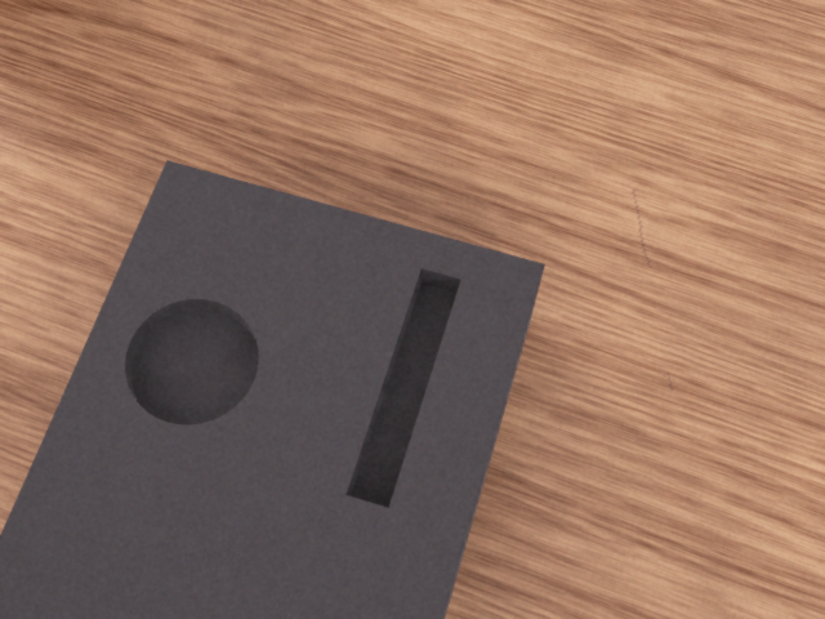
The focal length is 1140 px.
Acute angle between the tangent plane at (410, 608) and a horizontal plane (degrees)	0
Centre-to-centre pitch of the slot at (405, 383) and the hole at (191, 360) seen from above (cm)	5.2
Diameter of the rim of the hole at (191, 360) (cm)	3.2
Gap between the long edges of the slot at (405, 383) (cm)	1.0
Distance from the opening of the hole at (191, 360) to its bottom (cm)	0.7
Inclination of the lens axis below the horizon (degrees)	68
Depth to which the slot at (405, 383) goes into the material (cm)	0.9
